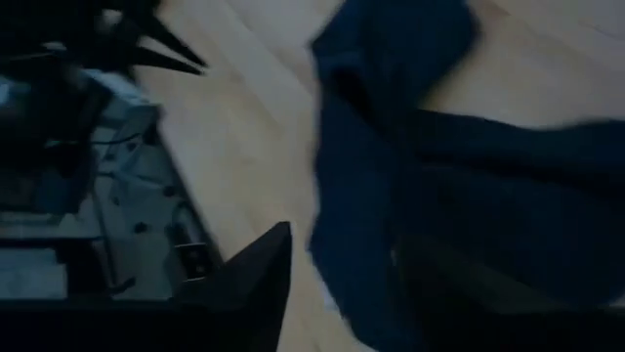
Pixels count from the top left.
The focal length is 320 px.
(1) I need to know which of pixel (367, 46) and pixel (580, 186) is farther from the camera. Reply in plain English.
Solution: Farther: pixel (367, 46)
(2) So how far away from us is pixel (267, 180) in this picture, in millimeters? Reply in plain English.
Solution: About 331 millimetres from the camera.
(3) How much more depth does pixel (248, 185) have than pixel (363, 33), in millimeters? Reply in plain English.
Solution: Depth difference is 71 millimetres.
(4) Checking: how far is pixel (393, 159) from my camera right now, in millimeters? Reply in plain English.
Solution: Approximately 248 millimetres.
